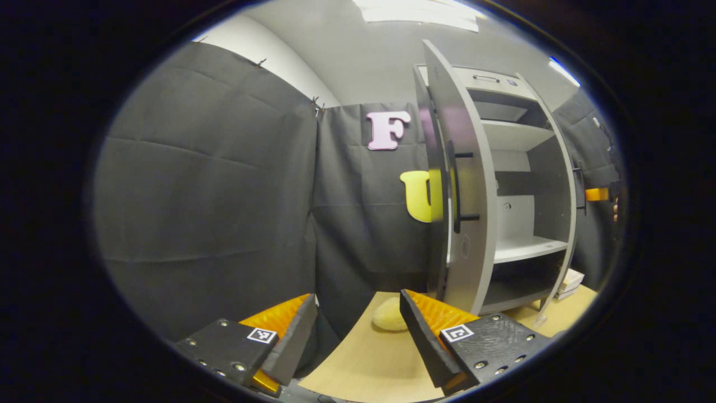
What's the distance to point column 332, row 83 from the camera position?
I'd say 2378 millimetres.
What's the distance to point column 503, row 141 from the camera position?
I'd say 520 millimetres.
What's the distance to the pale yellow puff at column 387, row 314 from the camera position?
I'd say 587 millimetres.
